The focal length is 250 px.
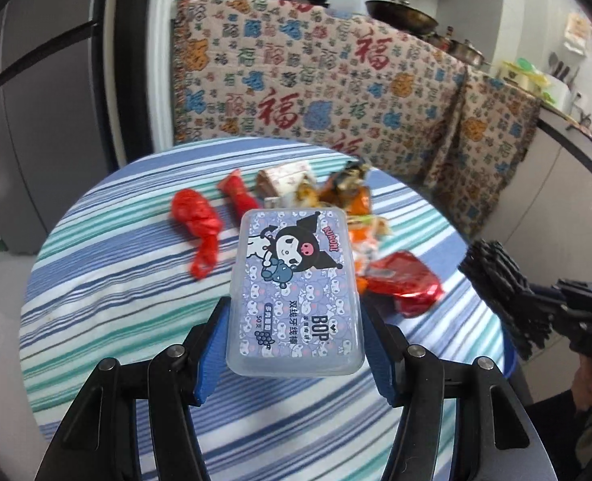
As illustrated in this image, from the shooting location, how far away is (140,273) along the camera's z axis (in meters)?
0.228

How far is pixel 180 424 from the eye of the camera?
44 mm

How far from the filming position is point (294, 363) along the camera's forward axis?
3.76 inches

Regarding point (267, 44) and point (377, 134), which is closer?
point (267, 44)

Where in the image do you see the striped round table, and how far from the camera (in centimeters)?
(108, 294), 19.9 centimeters

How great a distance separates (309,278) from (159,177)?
35.9cm

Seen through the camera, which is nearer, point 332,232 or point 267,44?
point 332,232

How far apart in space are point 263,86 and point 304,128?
18.5 cm

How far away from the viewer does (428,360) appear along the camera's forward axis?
0.067 m

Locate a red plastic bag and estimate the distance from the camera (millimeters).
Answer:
(198, 223), 251 millimeters

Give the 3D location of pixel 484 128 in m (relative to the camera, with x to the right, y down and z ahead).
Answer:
(0.676, -0.393, 0.616)

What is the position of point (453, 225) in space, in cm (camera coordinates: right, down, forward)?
(64.6, -6.0, 85.6)

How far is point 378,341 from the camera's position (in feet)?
0.275

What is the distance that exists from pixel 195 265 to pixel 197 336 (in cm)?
17.1

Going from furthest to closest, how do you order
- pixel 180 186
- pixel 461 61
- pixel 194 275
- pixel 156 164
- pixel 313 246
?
1. pixel 461 61
2. pixel 156 164
3. pixel 180 186
4. pixel 194 275
5. pixel 313 246

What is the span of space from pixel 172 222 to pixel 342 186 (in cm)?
22.1

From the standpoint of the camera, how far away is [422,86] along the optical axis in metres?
0.636

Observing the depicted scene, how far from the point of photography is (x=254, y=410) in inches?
6.29

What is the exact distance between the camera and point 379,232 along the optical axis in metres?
0.316

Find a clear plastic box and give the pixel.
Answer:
(297, 290)
